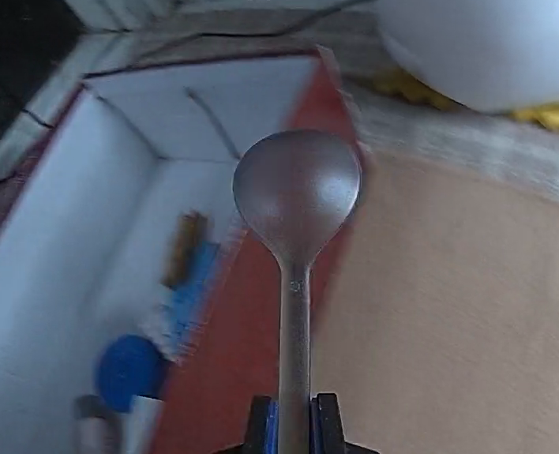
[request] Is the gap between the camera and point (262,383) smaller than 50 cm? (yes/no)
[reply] yes
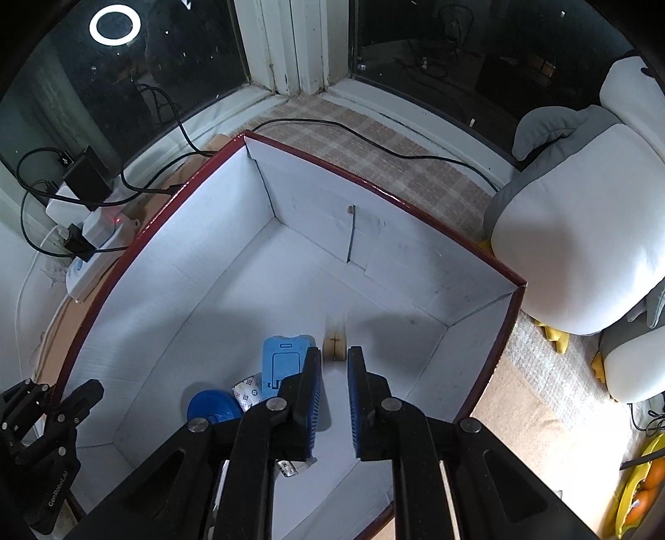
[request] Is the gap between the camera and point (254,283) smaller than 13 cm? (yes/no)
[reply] no
